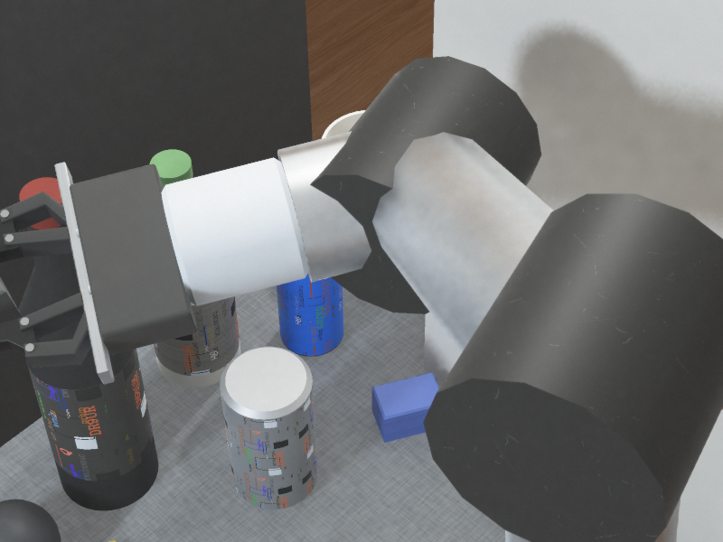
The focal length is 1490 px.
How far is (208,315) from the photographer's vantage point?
1151 mm

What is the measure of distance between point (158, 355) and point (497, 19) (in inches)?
17.49

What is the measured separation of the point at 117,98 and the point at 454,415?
1.128m

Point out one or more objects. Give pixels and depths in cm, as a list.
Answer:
- can (270,426): 104.8 cm

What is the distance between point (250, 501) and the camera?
1126 millimetres

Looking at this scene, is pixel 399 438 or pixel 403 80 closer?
pixel 403 80

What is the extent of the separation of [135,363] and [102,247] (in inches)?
11.27

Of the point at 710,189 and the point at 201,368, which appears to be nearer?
the point at 710,189

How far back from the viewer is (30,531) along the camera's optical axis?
1.048m

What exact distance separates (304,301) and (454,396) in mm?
645

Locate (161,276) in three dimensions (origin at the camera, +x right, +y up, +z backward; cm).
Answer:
(-10.3, -0.3, -76.9)

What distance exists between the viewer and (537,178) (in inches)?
38.19

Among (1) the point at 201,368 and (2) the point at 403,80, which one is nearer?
(2) the point at 403,80

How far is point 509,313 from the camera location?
0.543 metres

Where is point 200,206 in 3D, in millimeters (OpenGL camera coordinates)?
(-83, 33, -764)

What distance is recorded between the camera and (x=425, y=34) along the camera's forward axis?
288.0 cm

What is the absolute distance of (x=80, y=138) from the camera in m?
1.595

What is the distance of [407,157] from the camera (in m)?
0.743
